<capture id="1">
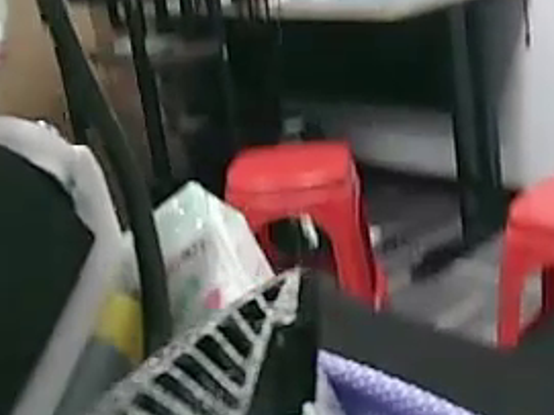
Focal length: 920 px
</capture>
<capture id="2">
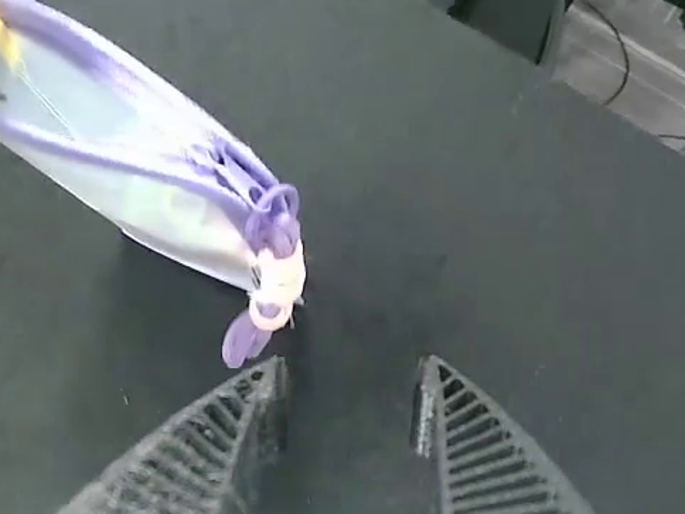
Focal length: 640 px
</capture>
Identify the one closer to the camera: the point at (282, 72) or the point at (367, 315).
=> Closer: the point at (367, 315)
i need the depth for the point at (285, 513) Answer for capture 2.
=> I'd estimate 0.33 m.
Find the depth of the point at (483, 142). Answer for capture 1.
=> The point at (483, 142) sits about 2.46 m away.
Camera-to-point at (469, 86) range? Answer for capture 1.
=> 2.41 m from the camera.
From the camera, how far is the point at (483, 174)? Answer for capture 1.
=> I'd say 2.47 m.
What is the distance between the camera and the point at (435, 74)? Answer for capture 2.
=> The point at (435, 74) sits about 0.45 m away.
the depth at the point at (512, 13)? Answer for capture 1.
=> I'd estimate 2.43 m.
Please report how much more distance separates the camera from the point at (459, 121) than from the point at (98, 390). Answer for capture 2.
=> 0.09 m.
